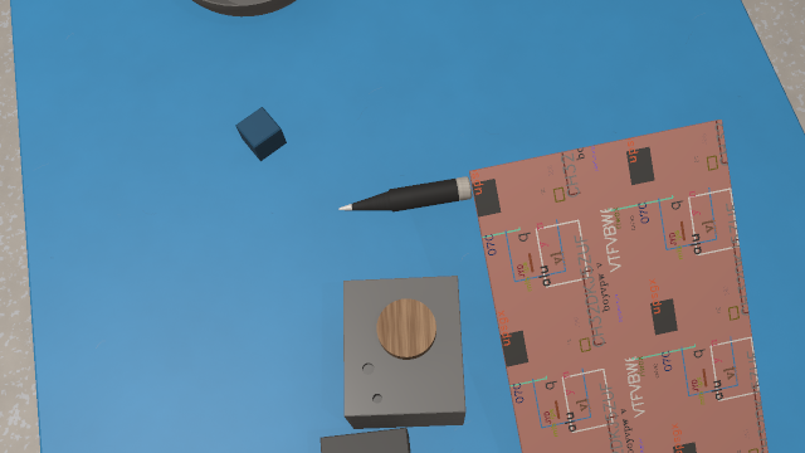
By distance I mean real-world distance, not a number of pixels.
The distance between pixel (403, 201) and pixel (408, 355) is 125 millimeters.
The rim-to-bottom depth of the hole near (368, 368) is 4 millimeters.
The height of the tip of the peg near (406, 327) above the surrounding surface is 8 millimeters.
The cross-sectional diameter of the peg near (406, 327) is 34 millimeters.
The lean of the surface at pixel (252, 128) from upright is 90 degrees.
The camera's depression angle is 69 degrees.
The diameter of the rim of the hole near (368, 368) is 7 millimeters.
